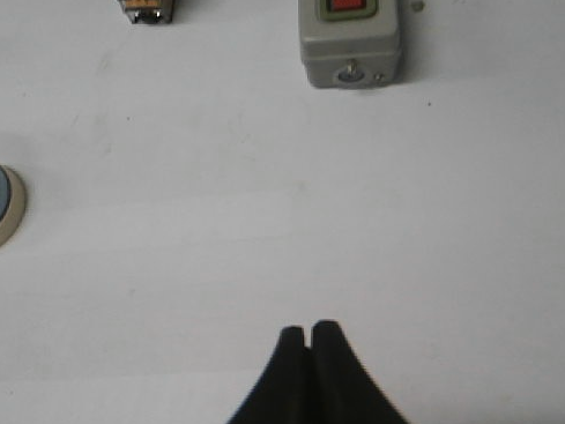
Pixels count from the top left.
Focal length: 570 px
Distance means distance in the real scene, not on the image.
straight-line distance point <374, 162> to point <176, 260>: 0.132 meters.
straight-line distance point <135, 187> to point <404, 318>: 0.182 meters.
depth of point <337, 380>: 0.089 meters.
